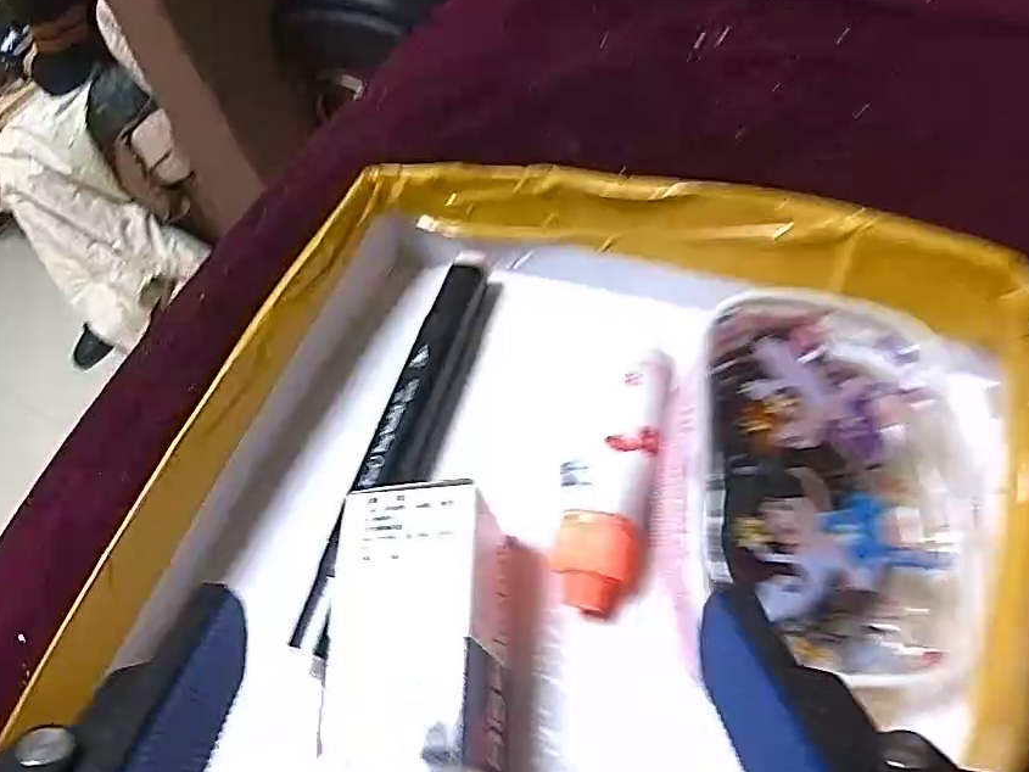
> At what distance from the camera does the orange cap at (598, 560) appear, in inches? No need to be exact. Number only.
7
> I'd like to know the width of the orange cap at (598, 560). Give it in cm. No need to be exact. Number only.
2
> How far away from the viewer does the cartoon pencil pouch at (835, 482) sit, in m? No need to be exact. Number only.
0.15
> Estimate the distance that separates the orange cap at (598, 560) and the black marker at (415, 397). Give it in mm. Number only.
78
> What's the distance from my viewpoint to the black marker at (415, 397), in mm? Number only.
225
